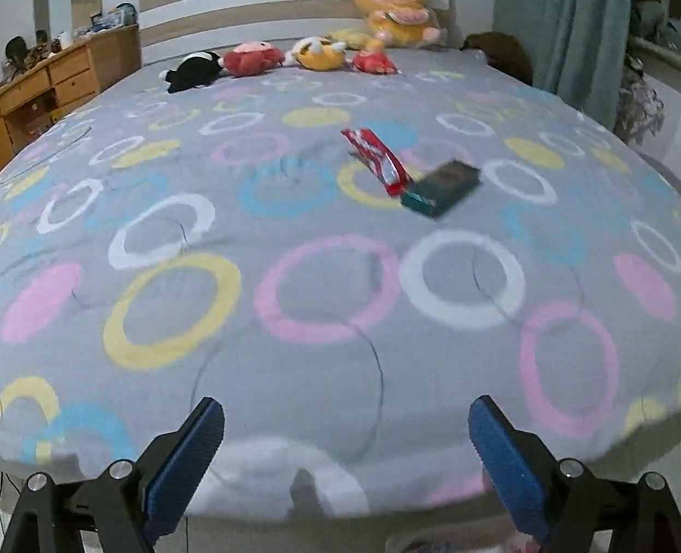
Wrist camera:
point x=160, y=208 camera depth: 0.30 m
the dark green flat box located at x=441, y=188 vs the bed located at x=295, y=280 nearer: the bed
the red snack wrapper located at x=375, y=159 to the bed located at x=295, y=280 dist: 0.18 m
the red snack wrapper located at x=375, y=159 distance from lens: 0.34 m
